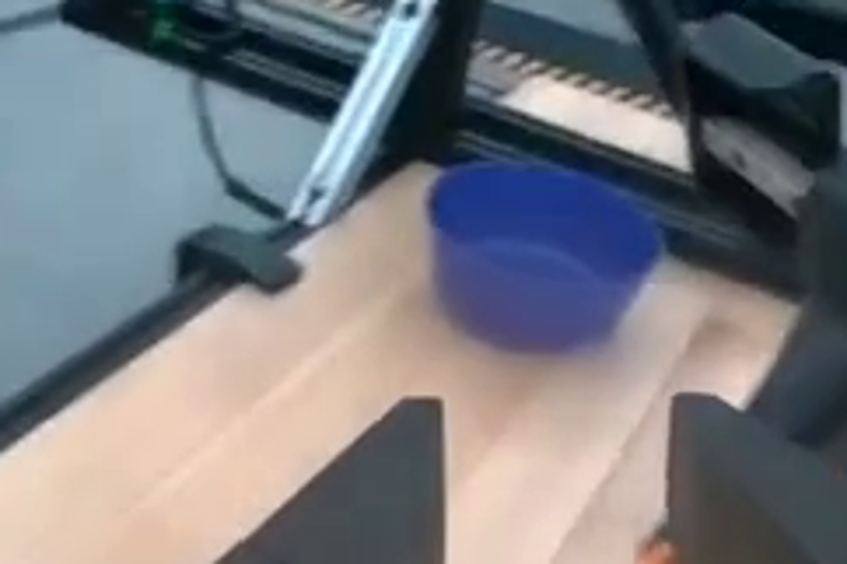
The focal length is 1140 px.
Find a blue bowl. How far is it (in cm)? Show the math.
Position in the image: (547, 243)
Opposite edges: (435, 257), (659, 257)
Size in pixels = 659 - 435 = 224 px
True size ≈ 11.1 cm
Depth = focal length · true size / size in pixels = 1140 · 11.1 / 224 = 56.5 cm
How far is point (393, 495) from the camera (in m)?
0.081
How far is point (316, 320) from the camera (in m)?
0.535
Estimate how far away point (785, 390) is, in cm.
21.4
